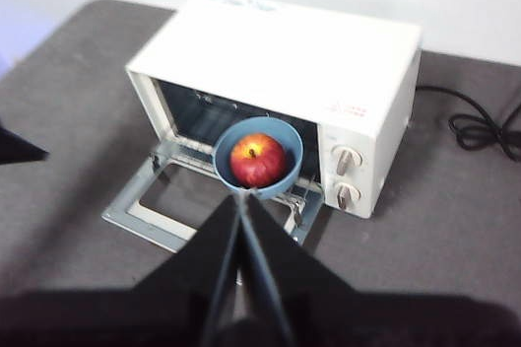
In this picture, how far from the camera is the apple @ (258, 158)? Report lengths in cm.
Close to 55.7 cm.

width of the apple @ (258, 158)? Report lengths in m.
Around 0.072 m, I'd say.

